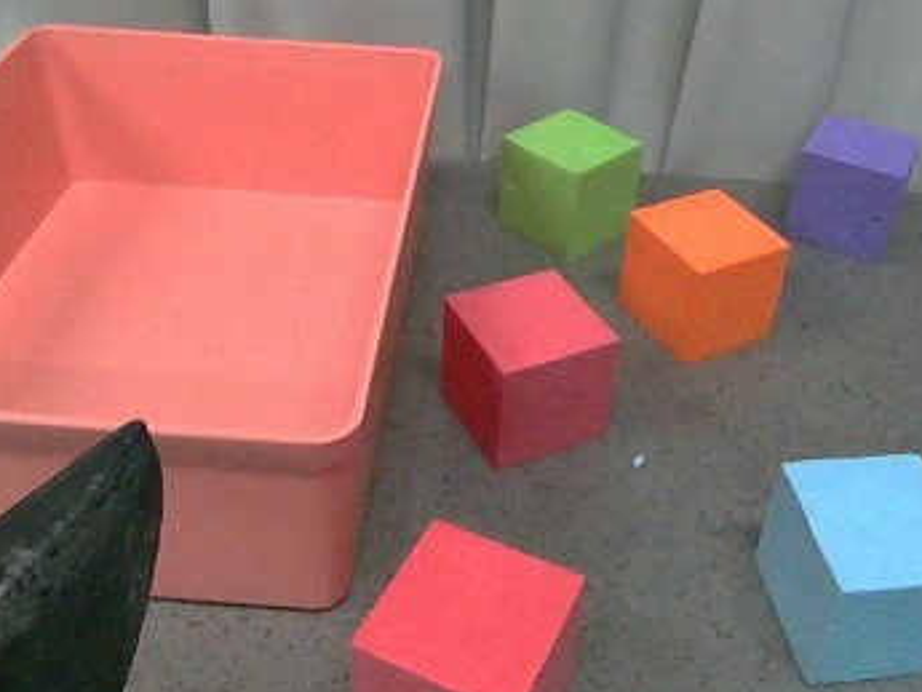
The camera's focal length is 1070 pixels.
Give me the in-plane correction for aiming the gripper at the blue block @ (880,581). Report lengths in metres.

0.125 meters right and 0.217 meters down, roughly.

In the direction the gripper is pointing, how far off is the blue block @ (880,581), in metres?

Estimated 0.191 meters.

